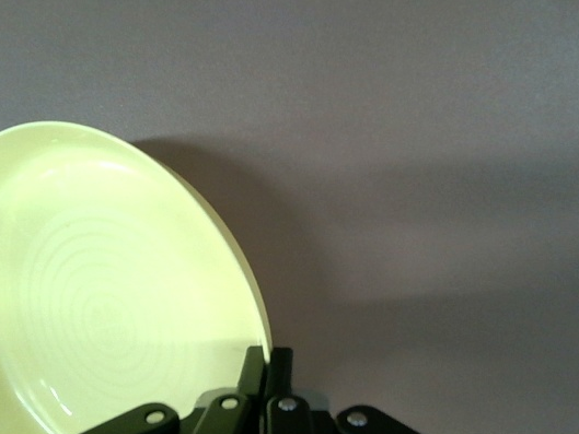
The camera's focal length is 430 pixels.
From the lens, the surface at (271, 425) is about 109mm away.
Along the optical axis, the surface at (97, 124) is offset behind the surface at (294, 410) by 107mm.
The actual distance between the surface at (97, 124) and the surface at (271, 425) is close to 180mm.
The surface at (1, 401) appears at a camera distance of 206mm.
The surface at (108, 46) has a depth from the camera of 215mm.
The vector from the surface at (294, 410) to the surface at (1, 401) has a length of 172mm.
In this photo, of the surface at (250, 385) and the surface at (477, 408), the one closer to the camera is the surface at (250, 385).
